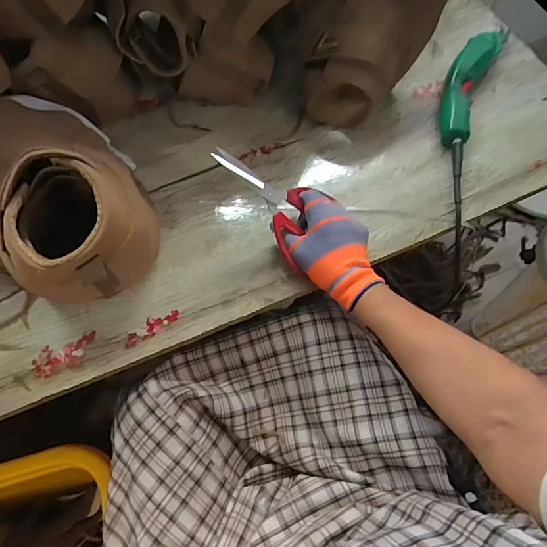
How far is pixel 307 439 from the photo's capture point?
0.477 metres

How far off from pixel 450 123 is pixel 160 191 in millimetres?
417

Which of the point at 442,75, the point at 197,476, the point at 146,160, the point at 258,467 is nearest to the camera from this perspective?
the point at 197,476

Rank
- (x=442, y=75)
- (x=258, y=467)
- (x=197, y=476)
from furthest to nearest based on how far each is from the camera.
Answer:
1. (x=442, y=75)
2. (x=258, y=467)
3. (x=197, y=476)

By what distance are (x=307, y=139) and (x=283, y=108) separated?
2.80 inches

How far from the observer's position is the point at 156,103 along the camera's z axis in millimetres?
615

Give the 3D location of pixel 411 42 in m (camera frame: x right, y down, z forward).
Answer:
(0.187, -0.314, 0.550)

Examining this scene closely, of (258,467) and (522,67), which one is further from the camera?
(522,67)

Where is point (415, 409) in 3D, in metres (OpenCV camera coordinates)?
(0.157, 0.151, 0.448)

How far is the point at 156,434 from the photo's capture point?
437 mm

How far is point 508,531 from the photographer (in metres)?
0.243

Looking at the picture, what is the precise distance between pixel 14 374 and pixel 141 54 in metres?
0.424

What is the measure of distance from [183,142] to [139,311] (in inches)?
10.33

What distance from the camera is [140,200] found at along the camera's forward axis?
43.6 centimetres

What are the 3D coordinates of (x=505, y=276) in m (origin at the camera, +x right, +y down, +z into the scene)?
(0.610, 0.008, 1.061)

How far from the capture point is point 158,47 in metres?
0.558

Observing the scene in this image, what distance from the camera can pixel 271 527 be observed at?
418 millimetres

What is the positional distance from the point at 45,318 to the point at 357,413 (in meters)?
0.377

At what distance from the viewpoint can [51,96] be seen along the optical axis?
49.2 cm

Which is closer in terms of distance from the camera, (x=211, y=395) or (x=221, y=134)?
(x=211, y=395)

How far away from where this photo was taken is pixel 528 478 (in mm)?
308

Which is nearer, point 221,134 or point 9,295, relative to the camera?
point 9,295

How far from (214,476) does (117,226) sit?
291mm
